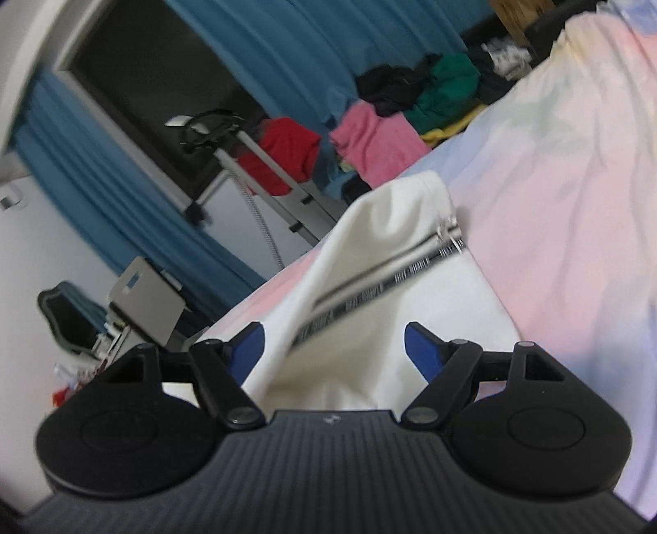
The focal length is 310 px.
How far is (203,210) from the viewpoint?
65.57 inches

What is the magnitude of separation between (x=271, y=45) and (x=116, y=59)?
3.482 feet

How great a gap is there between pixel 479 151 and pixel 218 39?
1.374m

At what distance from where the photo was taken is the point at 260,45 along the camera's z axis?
1.126 m

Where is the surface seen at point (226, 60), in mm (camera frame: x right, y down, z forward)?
(-501, -916, 1129)

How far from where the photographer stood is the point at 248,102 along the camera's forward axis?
54.59 inches

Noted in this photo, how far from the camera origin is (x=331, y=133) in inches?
47.00

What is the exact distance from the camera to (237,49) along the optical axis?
44.34 inches

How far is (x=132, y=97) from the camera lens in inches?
53.09

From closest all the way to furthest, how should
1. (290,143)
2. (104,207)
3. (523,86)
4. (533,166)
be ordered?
(533,166) → (523,86) → (290,143) → (104,207)

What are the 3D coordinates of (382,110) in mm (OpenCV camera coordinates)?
(183, -577, 1080)

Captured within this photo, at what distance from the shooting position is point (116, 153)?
1378 mm

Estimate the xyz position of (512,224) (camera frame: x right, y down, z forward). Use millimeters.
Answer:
(160, -32, 241)

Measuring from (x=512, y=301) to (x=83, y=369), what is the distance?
1.826m

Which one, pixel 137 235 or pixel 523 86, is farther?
pixel 137 235

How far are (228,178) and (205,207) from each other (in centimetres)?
24.3

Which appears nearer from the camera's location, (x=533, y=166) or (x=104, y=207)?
(x=533, y=166)

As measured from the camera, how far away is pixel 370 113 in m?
1.122

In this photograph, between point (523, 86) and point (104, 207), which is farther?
point (104, 207)

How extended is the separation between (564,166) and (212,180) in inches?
66.62

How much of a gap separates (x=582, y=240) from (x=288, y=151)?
1097mm

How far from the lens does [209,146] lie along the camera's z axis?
0.934m

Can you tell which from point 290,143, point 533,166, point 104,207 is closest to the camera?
point 533,166
